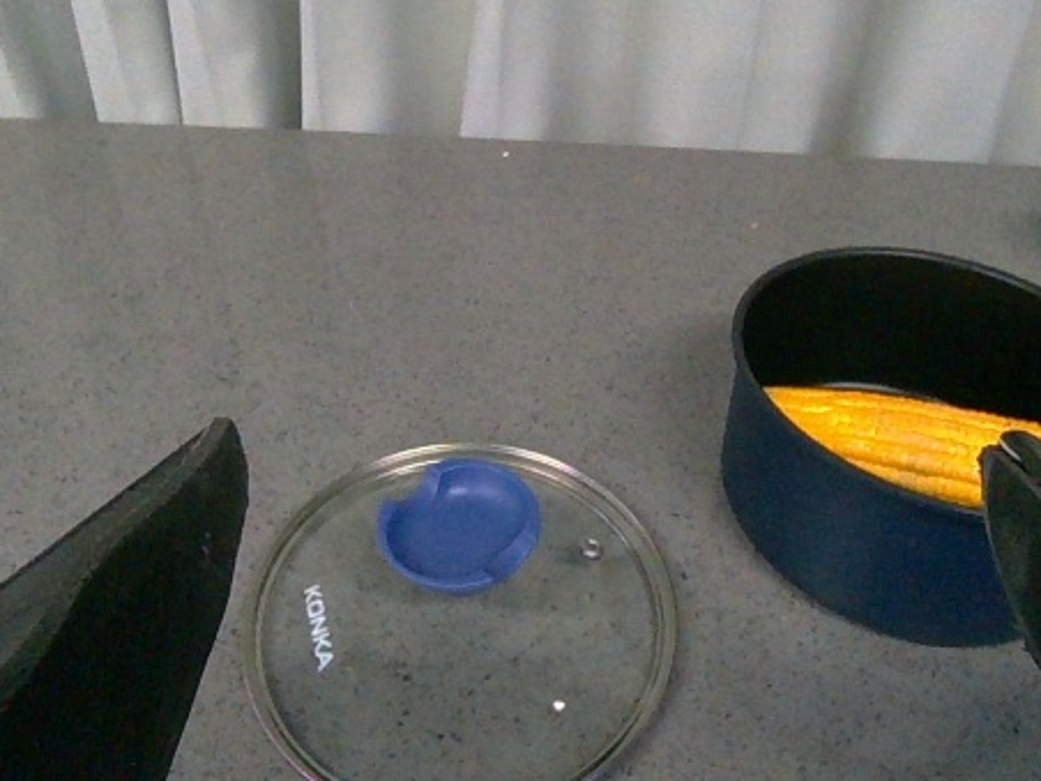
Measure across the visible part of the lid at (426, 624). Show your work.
Actual size: about 16.3 cm
Edge pixels: (249, 624), (675, 624)
Size in pixels = 675 - 249 = 426 px
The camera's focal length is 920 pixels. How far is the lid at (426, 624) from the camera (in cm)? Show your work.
Distance = focal length * actual size / size in pixels = 920 * 16.3 / 426 = 35.2 cm
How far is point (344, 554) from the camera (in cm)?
38.2
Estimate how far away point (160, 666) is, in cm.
8.2
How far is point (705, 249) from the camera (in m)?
0.600
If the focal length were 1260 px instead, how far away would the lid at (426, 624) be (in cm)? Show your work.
Distance = focal length * actual size / size in pixels = 1260 * 16.3 / 426 = 48.2 cm
